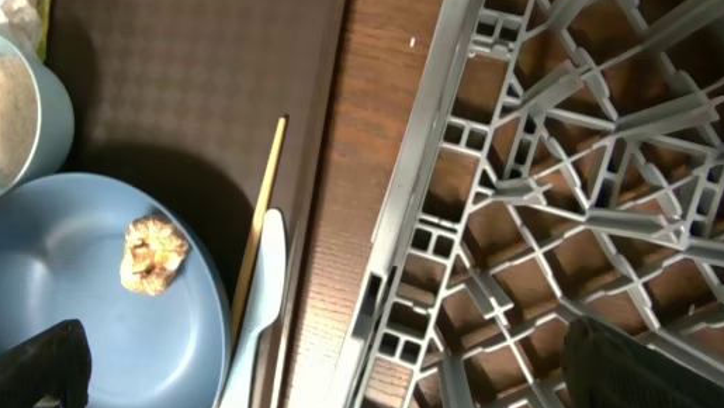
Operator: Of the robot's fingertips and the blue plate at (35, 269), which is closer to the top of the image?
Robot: the blue plate at (35, 269)
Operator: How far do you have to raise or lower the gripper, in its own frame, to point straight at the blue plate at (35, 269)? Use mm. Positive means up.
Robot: -117
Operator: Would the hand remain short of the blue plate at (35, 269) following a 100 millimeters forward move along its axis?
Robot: yes
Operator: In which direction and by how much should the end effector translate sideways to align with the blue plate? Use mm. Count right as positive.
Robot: -214
